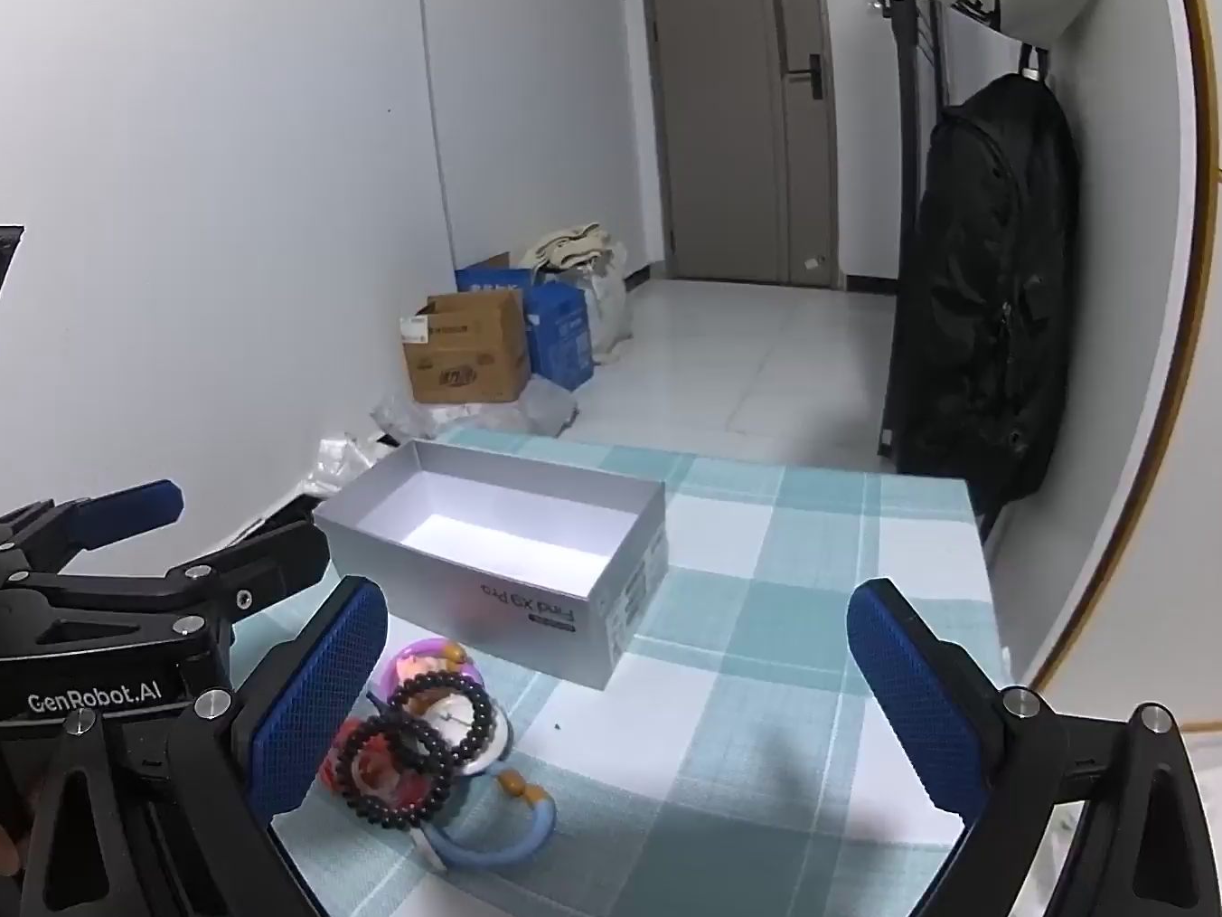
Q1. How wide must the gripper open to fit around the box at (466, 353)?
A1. 11.3 in.

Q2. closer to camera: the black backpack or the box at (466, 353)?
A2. The black backpack.

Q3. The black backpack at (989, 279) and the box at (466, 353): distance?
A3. 41.6 in.

